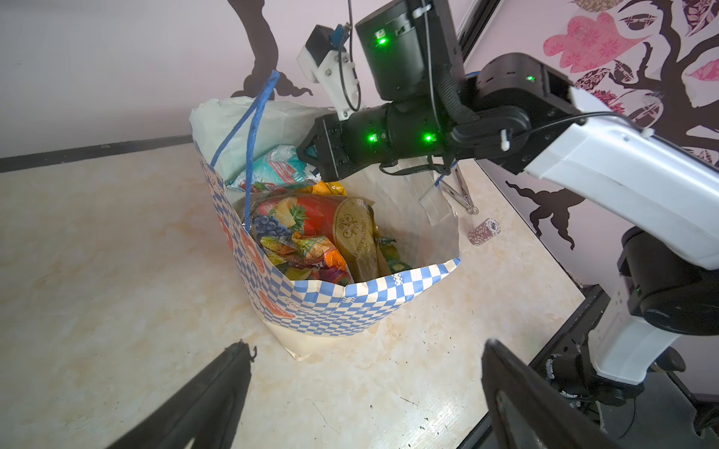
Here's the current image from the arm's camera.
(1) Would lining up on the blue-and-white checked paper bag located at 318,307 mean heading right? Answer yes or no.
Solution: no
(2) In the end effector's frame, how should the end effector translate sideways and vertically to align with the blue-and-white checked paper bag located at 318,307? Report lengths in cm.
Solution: 4.2 centimetres to the left, 9.3 centimetres down
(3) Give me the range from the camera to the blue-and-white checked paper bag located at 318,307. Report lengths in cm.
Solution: approx. 23.8 centimetres
